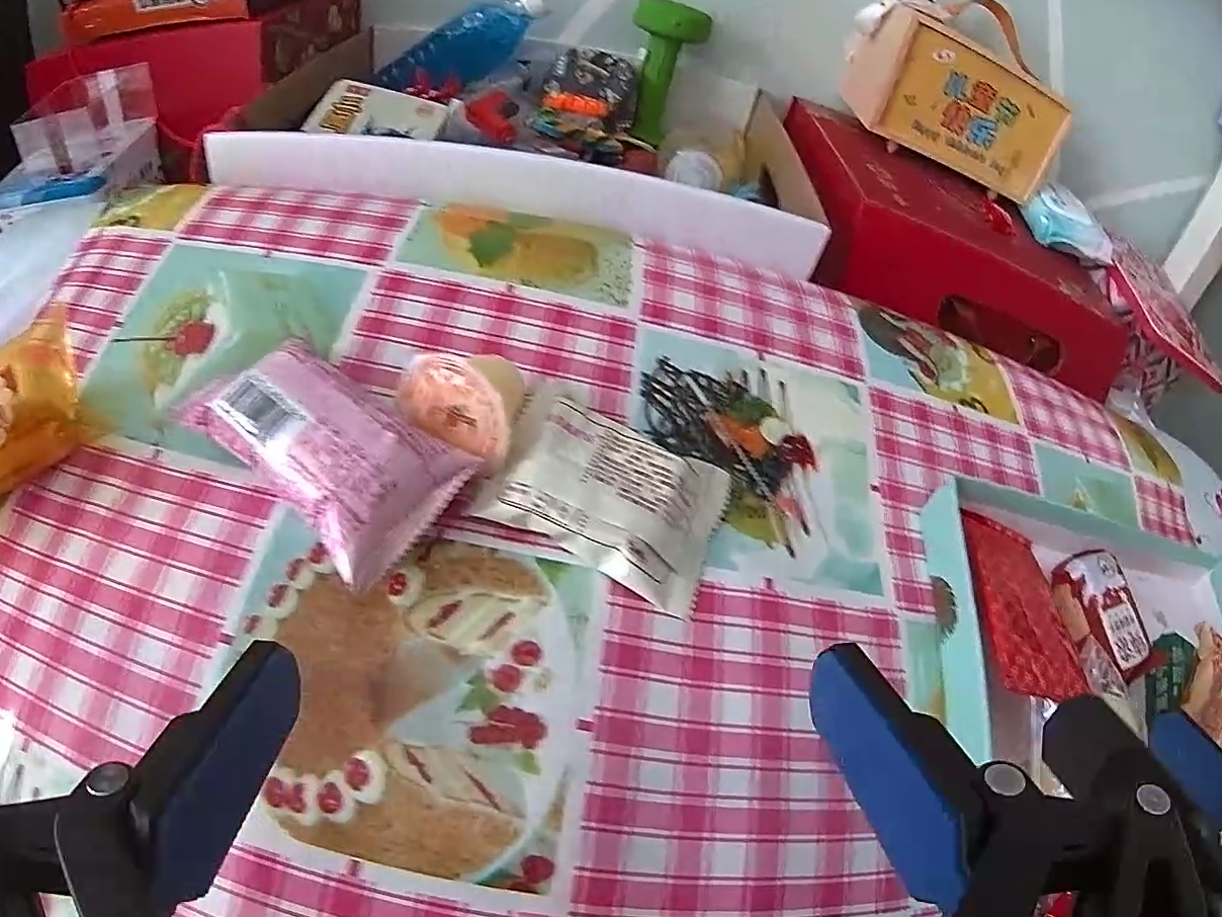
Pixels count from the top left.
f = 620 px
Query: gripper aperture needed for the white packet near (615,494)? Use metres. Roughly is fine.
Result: 0.05 metres
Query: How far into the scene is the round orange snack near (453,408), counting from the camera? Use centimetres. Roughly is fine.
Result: 22 centimetres
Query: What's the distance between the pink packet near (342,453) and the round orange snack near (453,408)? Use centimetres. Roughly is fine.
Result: 4 centimetres
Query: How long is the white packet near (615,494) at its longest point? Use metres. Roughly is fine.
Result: 0.08 metres
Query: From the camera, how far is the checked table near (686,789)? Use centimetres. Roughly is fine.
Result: 18 centimetres
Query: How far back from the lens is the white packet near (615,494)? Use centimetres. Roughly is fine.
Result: 22 centimetres
